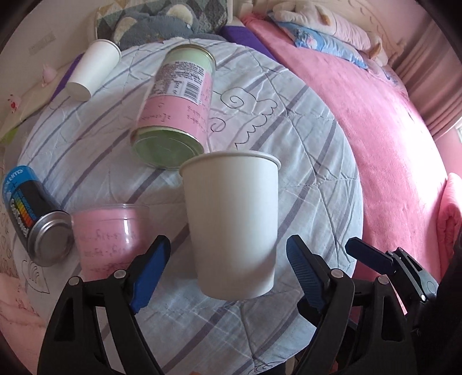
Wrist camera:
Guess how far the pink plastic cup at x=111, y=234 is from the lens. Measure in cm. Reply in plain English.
The pink plastic cup at x=111, y=234 appears at a camera distance of 9 centimeters.
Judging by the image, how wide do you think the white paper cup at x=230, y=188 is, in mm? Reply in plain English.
Side to side, the width of the white paper cup at x=230, y=188 is about 56 millimeters.
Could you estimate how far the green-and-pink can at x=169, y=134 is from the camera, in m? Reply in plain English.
The camera is separated from the green-and-pink can at x=169, y=134 by 0.12 meters.
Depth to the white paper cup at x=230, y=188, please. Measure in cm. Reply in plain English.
The white paper cup at x=230, y=188 has a depth from the camera of 10 centimeters.
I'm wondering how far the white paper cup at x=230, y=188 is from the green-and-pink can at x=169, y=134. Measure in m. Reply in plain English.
Going straight from the green-and-pink can at x=169, y=134 to the white paper cup at x=230, y=188 covers 0.06 meters.
